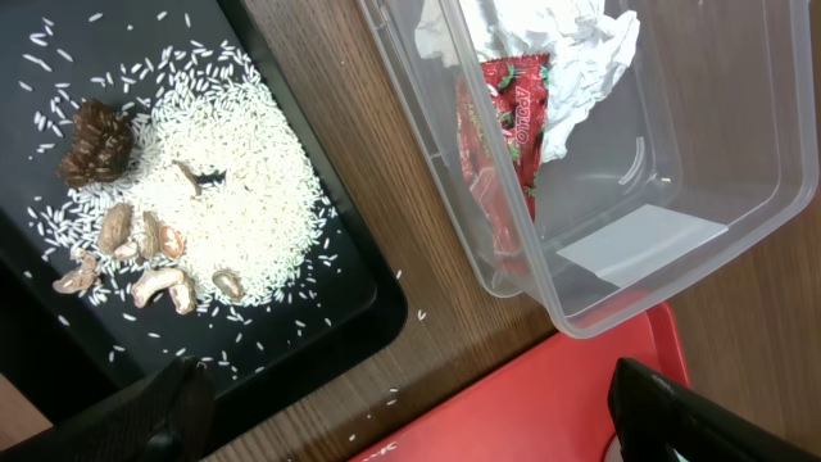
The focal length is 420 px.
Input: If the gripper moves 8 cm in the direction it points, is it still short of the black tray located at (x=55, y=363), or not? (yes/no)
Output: yes
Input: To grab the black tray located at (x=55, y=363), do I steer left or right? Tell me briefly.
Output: Left, judging by the image.
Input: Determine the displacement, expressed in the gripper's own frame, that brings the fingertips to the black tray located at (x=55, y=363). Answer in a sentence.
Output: It's 19.5 cm to the left, 9.2 cm down and 10.0 cm forward in the gripper's frame.
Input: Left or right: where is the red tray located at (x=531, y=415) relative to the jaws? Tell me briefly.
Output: Right, no doubt.
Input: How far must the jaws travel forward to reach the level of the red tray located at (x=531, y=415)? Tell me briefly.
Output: About 17.3 cm along the axis.
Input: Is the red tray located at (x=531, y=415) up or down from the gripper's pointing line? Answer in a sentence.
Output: In the tool frame, pointing straight at the red tray located at (x=531, y=415) requires the gripper to move down.
